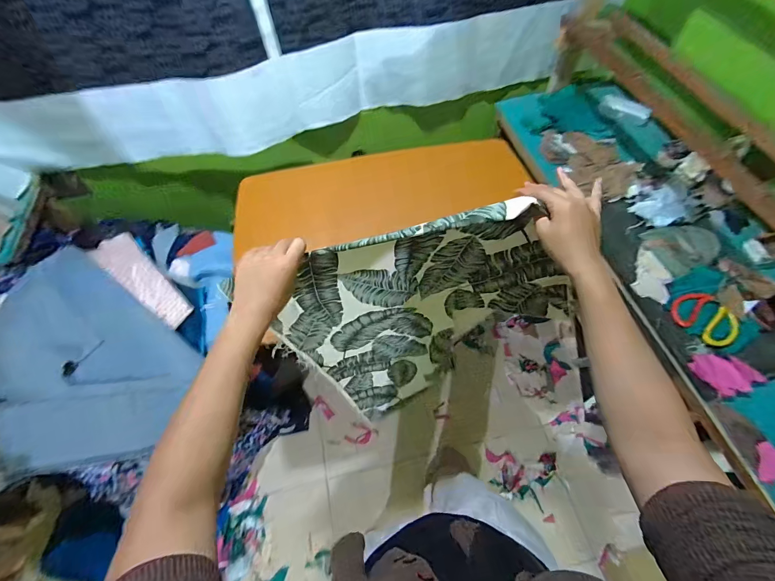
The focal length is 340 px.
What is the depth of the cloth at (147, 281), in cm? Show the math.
Endpoints: (103, 239), (184, 320)
Physical size ≈ 28.8 cm
Apparent size = √((184 - 103)² + (320 - 239)²) = 115 px
Distance from the camera = focal length × physical size / apparent size = 340 × 28.8 / 115 = 85.1 cm
